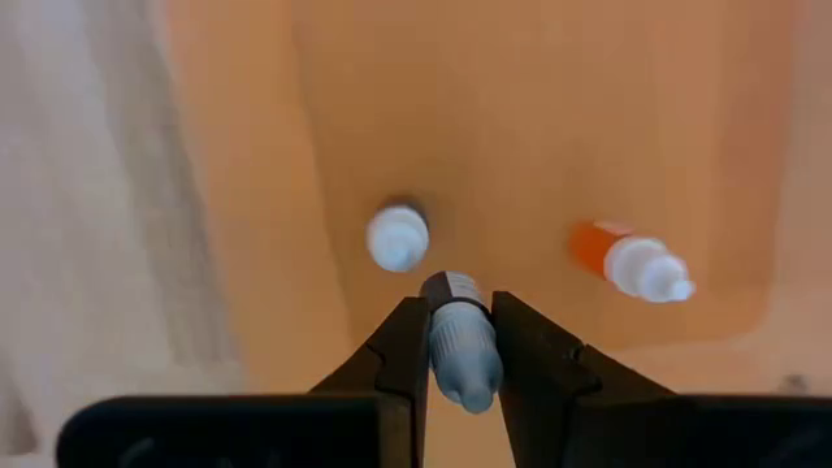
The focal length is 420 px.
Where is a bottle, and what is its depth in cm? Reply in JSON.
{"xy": [625, 258], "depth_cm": 12.0}
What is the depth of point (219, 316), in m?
0.161
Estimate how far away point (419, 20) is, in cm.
13.6
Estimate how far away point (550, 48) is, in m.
0.138
